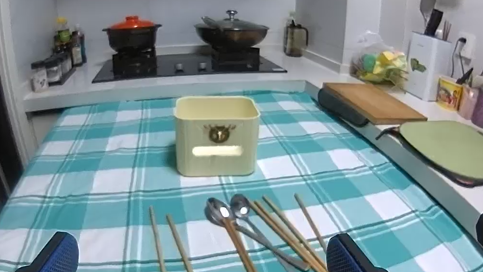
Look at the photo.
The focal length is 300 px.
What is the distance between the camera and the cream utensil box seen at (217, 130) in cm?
Around 54.2 cm.
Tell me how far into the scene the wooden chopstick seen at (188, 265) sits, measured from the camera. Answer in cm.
Around 39.3 cm.
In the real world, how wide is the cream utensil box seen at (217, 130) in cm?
Around 15.3 cm.
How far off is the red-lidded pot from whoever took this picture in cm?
Around 109.2 cm.
